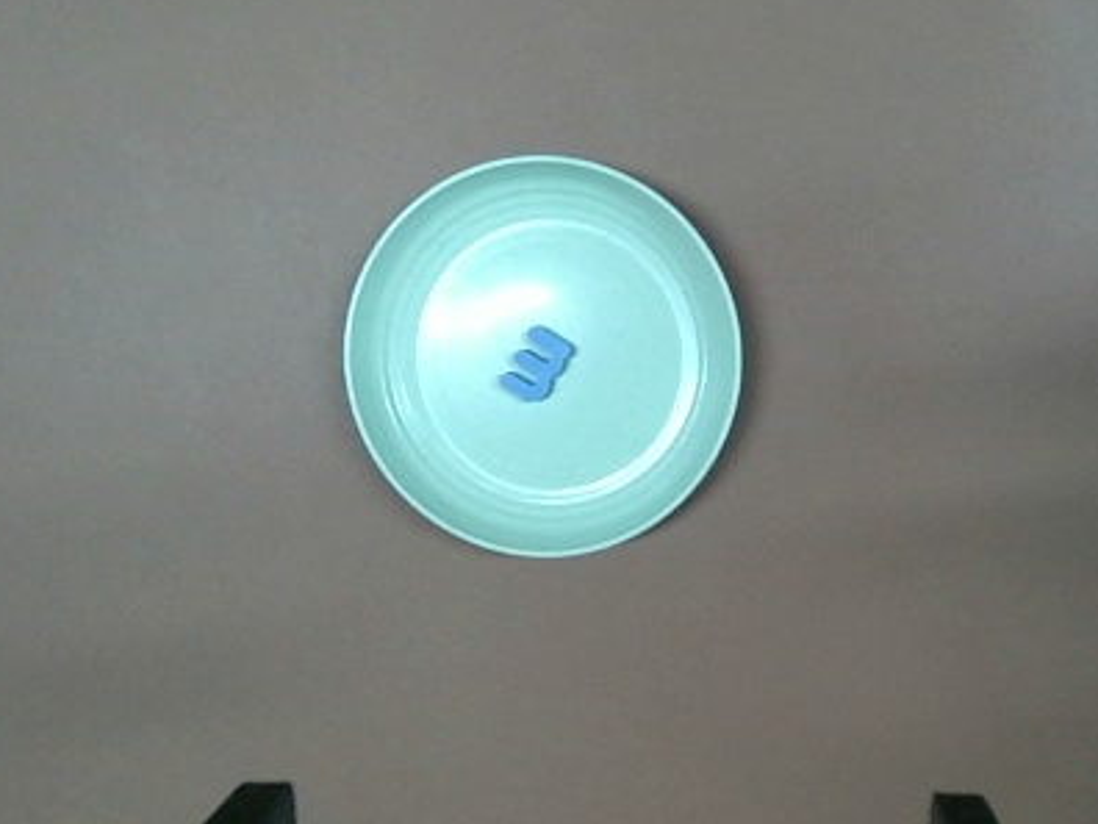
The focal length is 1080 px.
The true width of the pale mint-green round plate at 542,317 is 19.9 centimeters.
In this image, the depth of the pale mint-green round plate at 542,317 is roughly 55.3 centimeters.
